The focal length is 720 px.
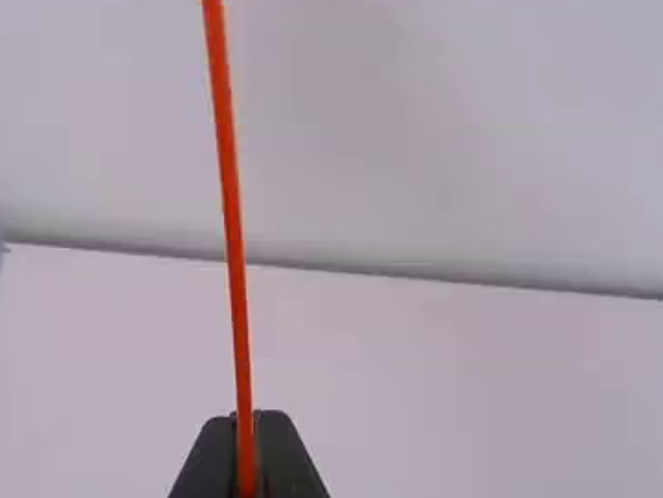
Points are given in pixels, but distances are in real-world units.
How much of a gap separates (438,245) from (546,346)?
4.17 inches

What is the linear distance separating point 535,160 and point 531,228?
7.4 cm

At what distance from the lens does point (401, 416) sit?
19.29 inches

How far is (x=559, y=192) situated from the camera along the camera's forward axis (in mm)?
516

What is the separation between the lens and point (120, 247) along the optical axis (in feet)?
1.731

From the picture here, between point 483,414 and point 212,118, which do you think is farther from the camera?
point 483,414

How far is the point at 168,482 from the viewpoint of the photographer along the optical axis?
42.7cm

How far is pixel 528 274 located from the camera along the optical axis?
59.4 cm

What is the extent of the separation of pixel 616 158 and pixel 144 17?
1.045 feet

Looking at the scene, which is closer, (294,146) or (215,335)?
(294,146)

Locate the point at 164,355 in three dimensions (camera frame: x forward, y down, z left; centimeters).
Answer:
(47.2, 7.0, 11.0)

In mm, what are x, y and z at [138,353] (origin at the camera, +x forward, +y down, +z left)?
(468, 69, 126)

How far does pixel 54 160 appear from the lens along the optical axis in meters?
0.453

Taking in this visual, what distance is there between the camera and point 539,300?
576mm

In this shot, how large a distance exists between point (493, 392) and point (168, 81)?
11.92 inches

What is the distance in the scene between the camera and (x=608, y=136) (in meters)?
0.476

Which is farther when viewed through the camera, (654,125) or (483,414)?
(483,414)

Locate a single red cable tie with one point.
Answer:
(223, 107)
